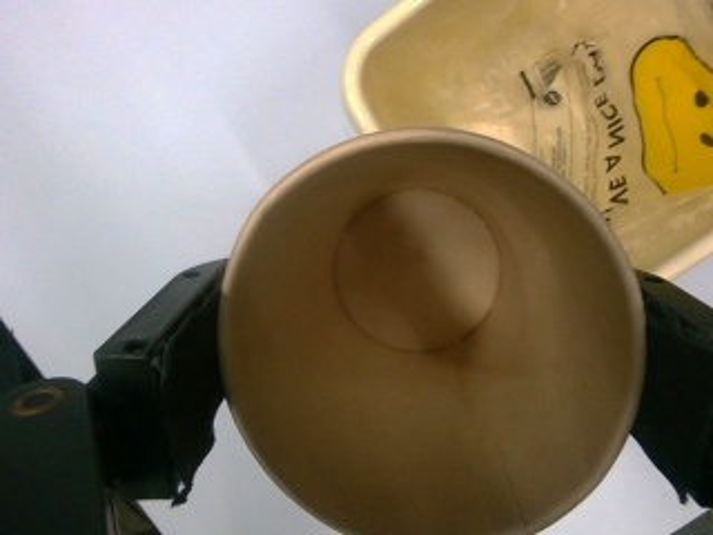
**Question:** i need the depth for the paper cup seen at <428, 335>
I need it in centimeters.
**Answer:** about 16.4 cm

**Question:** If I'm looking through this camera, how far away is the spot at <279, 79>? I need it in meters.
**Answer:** about 0.344 m

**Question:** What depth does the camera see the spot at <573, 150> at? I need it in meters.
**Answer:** about 0.327 m

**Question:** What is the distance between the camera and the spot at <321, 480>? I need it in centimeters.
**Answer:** about 8.7 cm

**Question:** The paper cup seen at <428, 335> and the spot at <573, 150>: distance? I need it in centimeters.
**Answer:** about 22.8 cm

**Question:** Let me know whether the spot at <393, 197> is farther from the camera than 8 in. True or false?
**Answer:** false

